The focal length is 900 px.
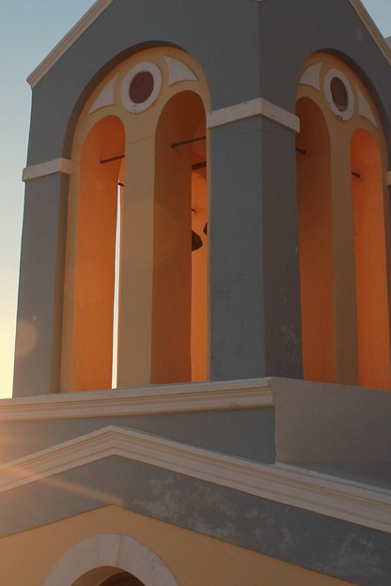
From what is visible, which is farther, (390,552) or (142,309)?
(142,309)

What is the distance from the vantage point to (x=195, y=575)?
17.4 ft

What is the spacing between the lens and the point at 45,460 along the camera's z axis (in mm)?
5998

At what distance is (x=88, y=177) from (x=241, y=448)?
10.1ft

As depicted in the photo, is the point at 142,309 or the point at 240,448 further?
the point at 142,309

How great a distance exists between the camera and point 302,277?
7796mm

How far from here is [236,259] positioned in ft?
21.0

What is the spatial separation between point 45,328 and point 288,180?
239cm

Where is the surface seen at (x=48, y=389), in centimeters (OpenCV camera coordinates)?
(-118, 76, 734)

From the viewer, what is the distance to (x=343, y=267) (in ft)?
24.7

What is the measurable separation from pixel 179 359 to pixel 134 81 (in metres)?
2.39

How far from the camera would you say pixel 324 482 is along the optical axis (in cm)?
497

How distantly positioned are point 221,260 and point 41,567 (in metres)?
2.34

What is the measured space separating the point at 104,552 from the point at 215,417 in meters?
1.10

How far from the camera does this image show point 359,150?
8.27 meters

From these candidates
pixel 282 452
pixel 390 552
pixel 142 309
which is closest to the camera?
pixel 390 552

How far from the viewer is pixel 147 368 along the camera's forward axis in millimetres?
6993

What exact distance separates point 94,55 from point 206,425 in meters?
3.56

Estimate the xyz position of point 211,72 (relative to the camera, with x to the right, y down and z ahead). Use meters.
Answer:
(0.13, -1.71, 6.87)

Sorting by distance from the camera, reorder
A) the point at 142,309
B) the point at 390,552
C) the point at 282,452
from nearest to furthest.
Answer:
the point at 390,552, the point at 282,452, the point at 142,309

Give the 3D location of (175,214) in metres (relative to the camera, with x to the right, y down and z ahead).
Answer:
(-0.17, -0.66, 7.48)

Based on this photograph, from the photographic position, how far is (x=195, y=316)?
9578mm

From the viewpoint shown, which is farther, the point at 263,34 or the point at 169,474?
the point at 263,34
